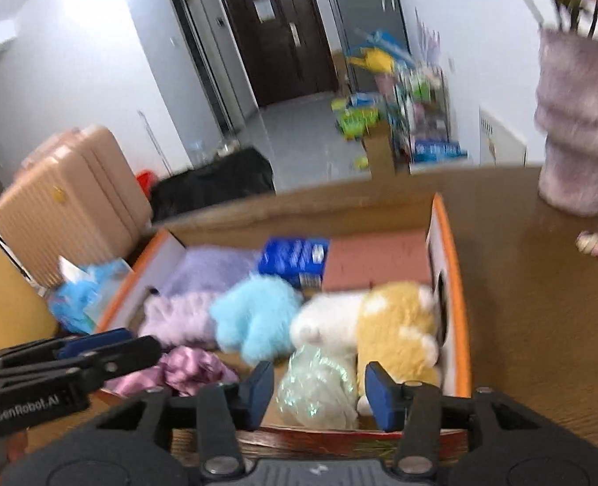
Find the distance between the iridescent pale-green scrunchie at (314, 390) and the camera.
19.0 cm
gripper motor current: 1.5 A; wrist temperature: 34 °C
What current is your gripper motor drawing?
My gripper motor is drawing 1.5 A.
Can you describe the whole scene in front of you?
An open box of soft, fluffy and shiny items sits on a brown tabletop, with black gripper parts in the foreground. A ribbed suitcase stands to the left and a textured vase to the right. Behind them, a tiled floor with assorted clutter leads to a dark door.
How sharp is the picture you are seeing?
The picture is somewhat blurry, with soft edges throughout.
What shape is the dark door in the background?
A tall rectangle
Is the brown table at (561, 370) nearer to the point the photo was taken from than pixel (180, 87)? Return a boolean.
true
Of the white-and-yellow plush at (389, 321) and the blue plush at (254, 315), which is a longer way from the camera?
the blue plush
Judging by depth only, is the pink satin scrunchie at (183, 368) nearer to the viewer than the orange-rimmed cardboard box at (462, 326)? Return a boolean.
false
